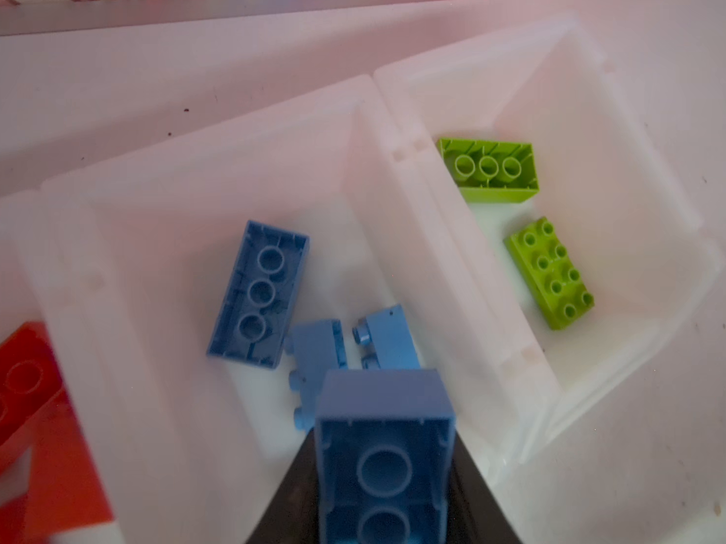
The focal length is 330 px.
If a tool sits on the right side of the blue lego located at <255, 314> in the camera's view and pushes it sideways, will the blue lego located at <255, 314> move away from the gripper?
yes
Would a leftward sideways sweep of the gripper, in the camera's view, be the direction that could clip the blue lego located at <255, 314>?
yes
